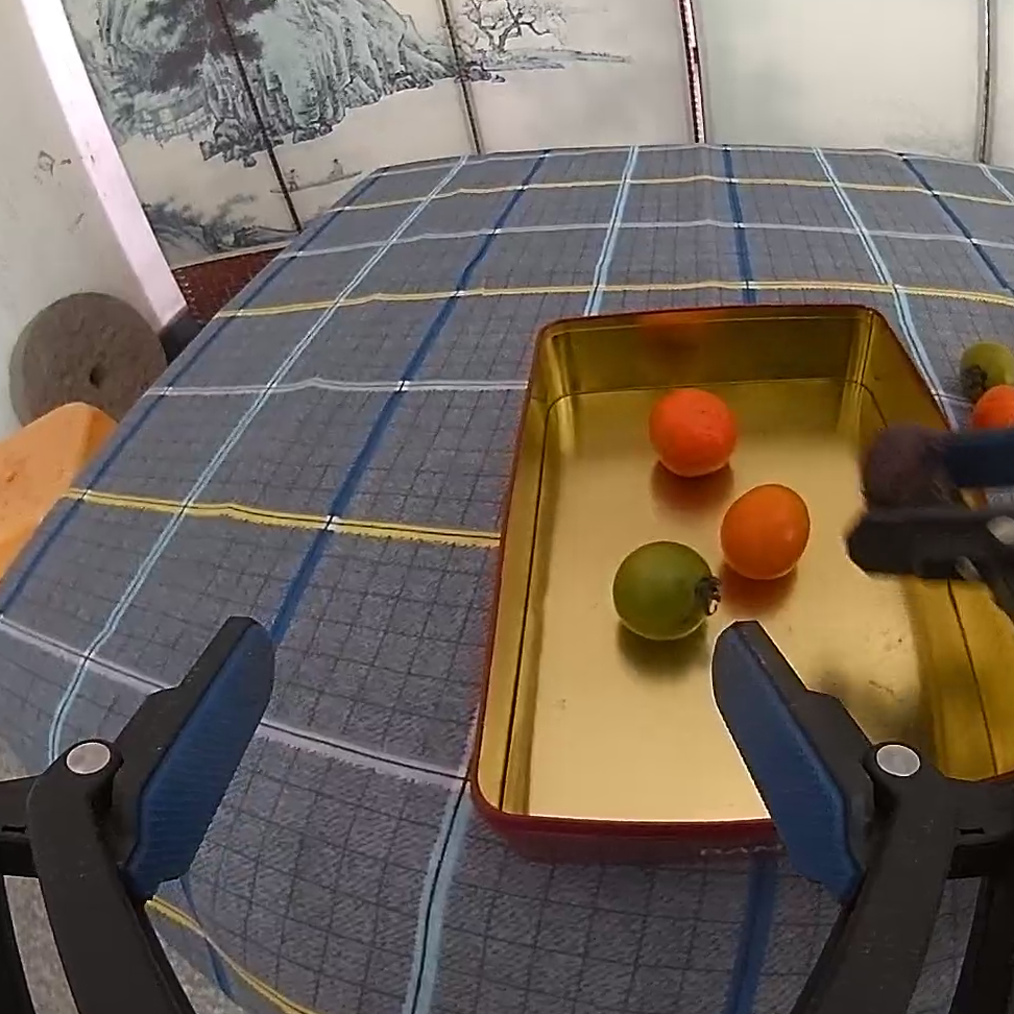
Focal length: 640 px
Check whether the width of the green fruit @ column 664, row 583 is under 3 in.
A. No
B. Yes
B.

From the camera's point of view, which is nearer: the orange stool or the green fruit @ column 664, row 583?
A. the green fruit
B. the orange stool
A.

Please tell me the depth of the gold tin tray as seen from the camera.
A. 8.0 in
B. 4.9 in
A.

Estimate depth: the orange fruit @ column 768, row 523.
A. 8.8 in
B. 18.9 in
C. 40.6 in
A.

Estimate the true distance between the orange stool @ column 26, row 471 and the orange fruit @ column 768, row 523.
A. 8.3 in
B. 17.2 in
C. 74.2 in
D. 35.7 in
D.

